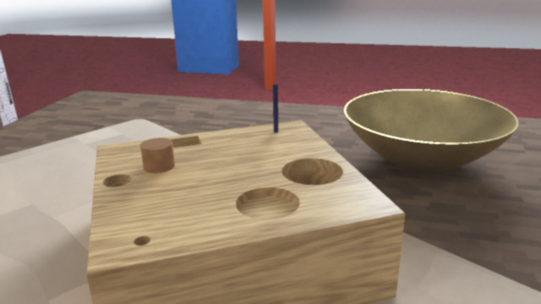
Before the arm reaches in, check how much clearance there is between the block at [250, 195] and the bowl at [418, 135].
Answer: ~6.1 cm
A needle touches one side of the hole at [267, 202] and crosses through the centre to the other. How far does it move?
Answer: ~4.7 cm
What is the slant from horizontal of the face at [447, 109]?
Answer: ~51°
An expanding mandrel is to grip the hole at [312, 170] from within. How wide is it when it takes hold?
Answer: ~5.1 cm
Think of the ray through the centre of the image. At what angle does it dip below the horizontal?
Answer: ~24°
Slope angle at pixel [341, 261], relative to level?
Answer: ~90°
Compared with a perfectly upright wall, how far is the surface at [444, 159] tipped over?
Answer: ~41°
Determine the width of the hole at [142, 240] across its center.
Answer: ~1.1 cm
